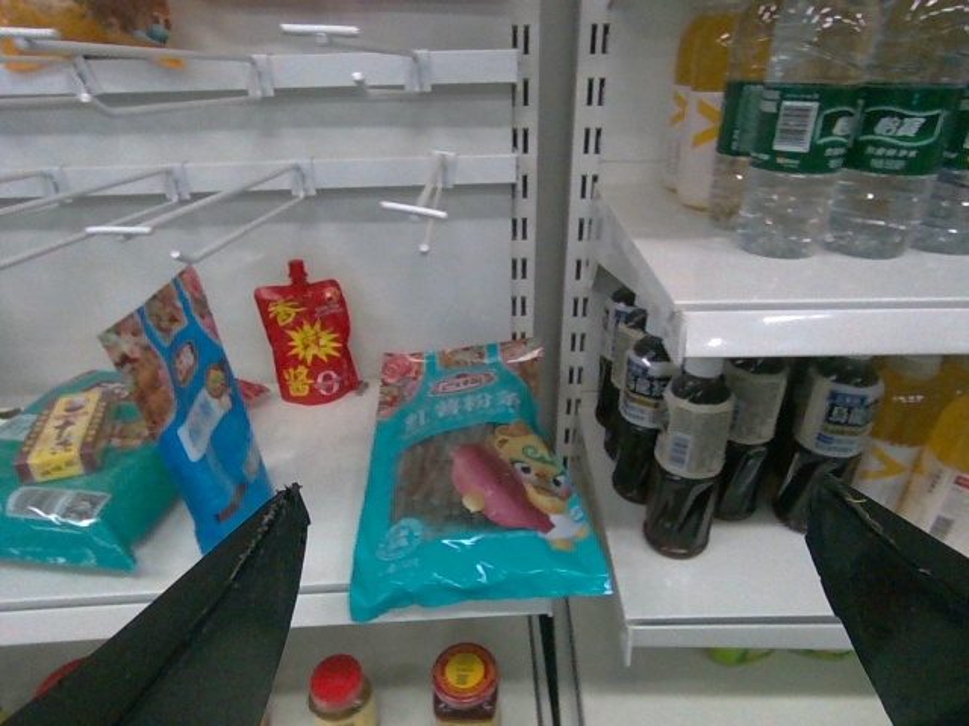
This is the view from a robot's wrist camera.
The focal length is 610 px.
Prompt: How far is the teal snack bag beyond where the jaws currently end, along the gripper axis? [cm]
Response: It's 33.7 centimeters.

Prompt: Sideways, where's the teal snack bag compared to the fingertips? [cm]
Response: Should be 2.9 centimeters left.

